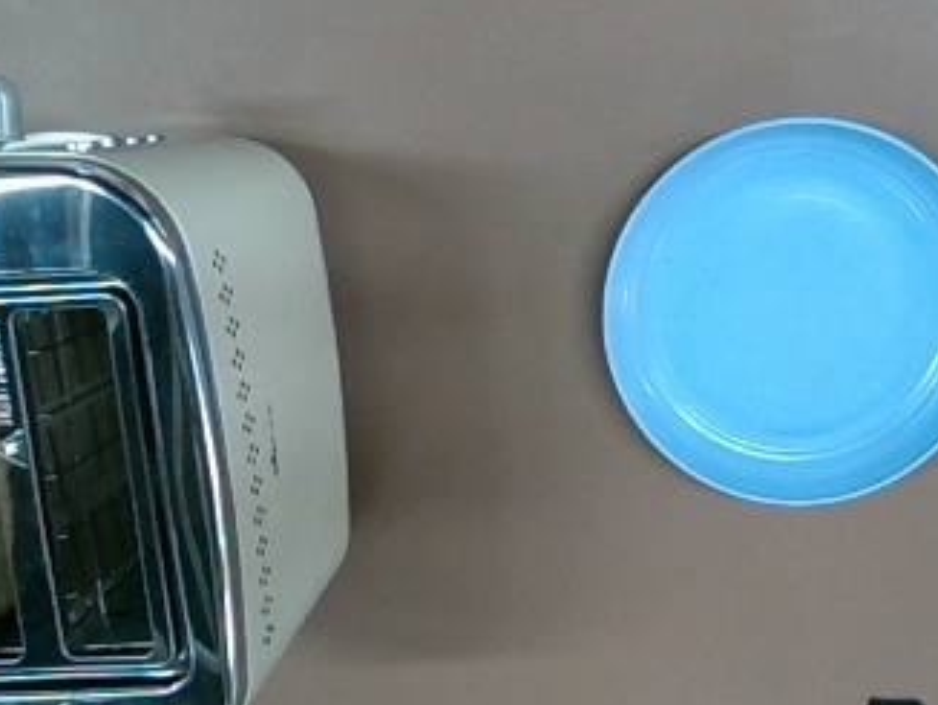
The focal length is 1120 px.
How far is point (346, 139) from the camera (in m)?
0.57
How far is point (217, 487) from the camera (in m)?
0.42
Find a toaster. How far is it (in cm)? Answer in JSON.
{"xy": [128, 283], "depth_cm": 40.1}
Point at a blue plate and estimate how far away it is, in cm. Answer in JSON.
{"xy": [798, 283], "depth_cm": 57.2}
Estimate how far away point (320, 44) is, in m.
0.56
